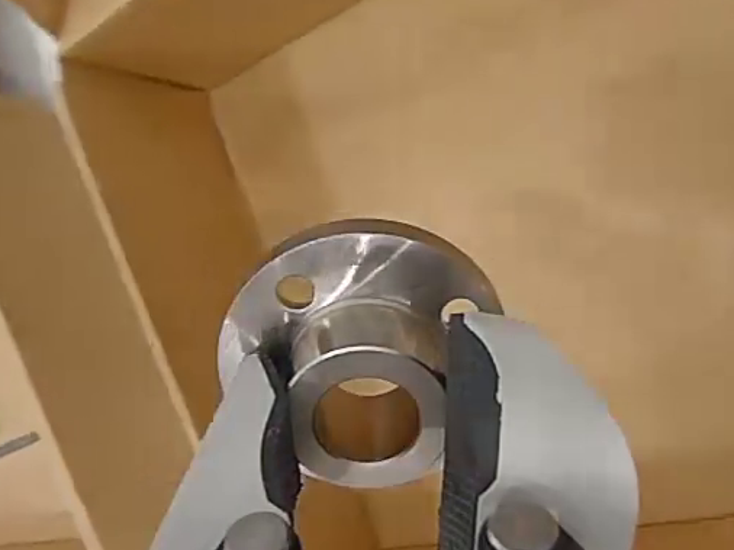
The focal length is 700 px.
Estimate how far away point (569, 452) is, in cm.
9.7
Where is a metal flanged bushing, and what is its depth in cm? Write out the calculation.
Pixel: (356, 301)
Edge pixels: (235, 301), (444, 384)
Size in pixels = sqrt((444 - 235)**2 + (384 - 301)**2) = 225 px
Physical size ~ 4.0 cm
Depth = focal length * physical size / size in pixels = 700 * 4.0 / 225 = 12.4 cm
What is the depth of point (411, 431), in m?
0.126
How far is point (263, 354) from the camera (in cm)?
12.2
